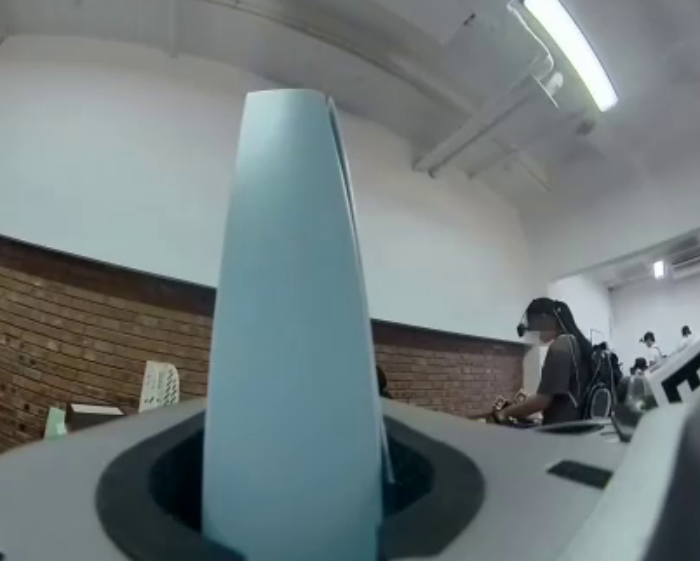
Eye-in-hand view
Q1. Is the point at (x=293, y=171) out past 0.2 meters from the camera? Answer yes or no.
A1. No.

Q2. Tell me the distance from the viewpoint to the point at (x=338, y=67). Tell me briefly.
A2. I'd estimate 1.58 meters.

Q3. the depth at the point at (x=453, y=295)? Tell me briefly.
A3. It's 2.09 meters away.

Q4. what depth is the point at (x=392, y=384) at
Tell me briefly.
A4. About 1.73 meters from the camera.

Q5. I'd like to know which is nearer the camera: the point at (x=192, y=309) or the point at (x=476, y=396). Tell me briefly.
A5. The point at (x=192, y=309) is closer to the camera.

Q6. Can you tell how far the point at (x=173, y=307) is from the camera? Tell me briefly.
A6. That's 1.12 meters.

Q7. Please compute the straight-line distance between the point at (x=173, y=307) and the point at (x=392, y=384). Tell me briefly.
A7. About 1.43 meters apart.

